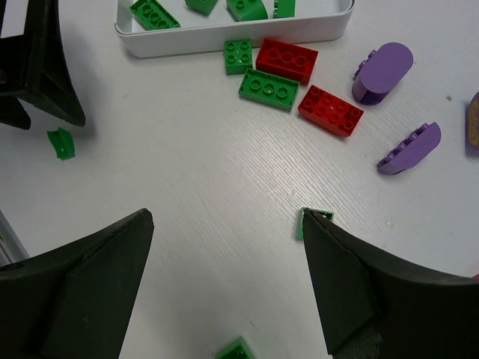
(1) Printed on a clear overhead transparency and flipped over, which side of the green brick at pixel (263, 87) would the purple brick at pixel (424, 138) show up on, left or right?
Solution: Left.
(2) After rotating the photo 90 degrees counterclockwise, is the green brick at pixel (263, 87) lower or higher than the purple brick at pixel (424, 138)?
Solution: Lower.
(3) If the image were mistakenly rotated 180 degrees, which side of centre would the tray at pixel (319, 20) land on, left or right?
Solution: Left.
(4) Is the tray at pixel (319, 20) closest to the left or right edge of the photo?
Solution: Right.
